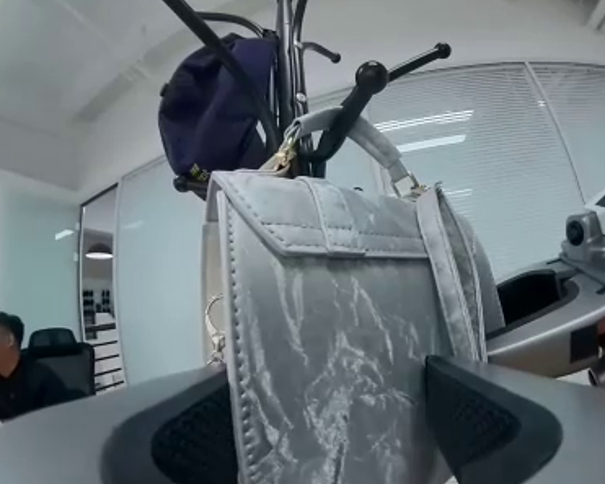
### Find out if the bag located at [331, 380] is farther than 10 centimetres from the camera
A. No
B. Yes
A

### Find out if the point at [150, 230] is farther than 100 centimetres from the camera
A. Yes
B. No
A

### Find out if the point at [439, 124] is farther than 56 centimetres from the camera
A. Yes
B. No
A

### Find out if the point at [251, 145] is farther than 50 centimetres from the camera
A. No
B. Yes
A

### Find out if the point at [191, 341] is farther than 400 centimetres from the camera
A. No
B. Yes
A

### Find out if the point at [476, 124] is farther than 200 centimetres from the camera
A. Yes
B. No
B

